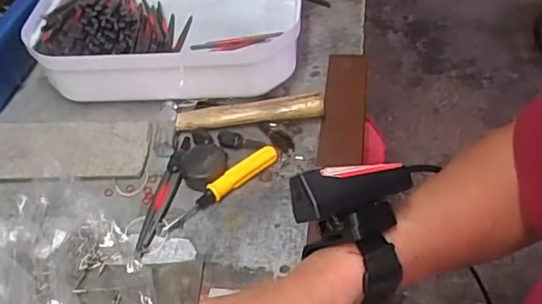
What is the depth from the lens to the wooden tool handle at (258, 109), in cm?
50.9
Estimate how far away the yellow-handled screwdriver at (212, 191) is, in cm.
45.8
